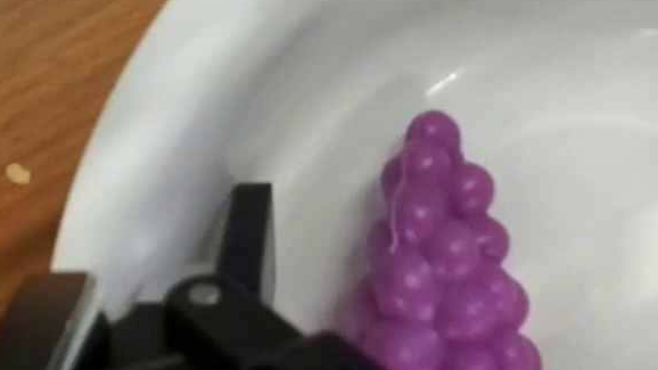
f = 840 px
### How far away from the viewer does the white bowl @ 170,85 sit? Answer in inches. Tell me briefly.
The estimated depth of the white bowl @ 170,85 from the camera is 5.8 in.

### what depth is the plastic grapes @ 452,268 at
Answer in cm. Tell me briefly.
The camera sees the plastic grapes @ 452,268 at a depth of 18.3 cm.

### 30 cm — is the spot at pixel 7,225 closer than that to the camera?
yep

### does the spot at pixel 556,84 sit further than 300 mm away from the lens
nope

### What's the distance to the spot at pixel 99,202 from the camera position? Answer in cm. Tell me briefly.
The z-distance from the camera to the spot at pixel 99,202 is 14.8 cm.

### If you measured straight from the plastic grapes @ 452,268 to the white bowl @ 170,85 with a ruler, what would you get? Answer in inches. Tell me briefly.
The straight-line distance between the plastic grapes @ 452,268 and the white bowl @ 170,85 is 2.9 in.

